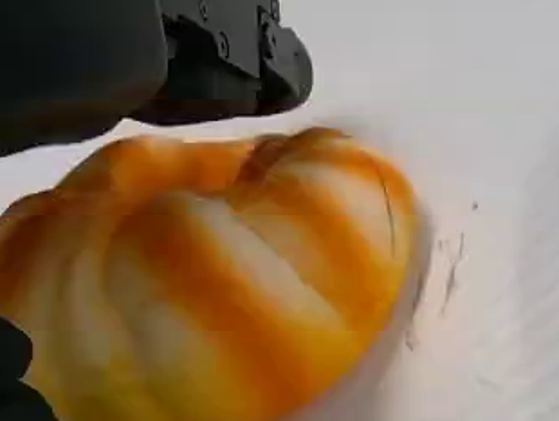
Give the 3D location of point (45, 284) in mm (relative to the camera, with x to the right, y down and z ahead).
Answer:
(-45, 14, 134)

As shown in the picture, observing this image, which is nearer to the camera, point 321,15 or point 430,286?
point 430,286

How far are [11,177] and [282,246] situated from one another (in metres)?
0.19

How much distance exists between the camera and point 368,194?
0.483ft

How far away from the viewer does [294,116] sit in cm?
22.7

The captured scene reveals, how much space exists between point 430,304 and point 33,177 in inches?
7.30

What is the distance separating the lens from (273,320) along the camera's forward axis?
13.0cm

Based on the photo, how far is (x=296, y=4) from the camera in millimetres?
274

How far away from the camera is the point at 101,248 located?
0.446 feet

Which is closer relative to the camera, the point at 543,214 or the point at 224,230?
the point at 224,230

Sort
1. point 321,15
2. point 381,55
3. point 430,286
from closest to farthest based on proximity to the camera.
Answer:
point 430,286, point 381,55, point 321,15

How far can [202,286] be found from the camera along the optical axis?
0.13 m

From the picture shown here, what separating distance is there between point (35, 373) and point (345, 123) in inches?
4.75

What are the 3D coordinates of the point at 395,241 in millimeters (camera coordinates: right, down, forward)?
(23, 6, 146)

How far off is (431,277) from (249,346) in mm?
51

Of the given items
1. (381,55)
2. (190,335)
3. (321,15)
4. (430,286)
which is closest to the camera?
(190,335)

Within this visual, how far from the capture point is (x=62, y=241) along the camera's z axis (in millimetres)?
139

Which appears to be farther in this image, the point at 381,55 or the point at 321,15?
the point at 321,15

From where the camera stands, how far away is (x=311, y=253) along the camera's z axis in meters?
0.14

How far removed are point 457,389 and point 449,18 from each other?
0.414 ft

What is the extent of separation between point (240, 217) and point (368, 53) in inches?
4.44

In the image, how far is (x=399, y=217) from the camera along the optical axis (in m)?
0.15

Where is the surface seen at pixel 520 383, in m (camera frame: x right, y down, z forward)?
(0.044, 0.032, 0.136)
